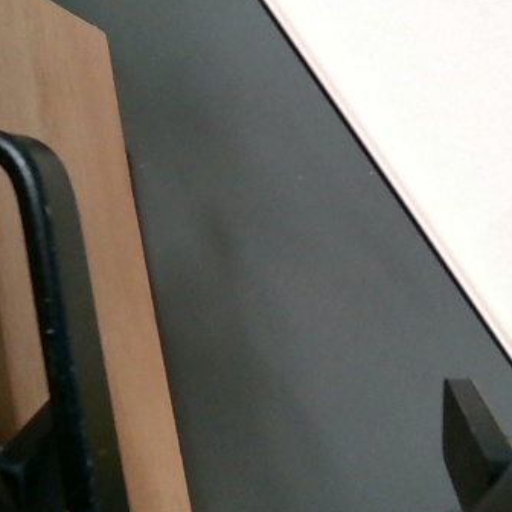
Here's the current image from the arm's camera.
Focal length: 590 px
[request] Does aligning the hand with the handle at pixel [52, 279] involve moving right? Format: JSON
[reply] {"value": false}
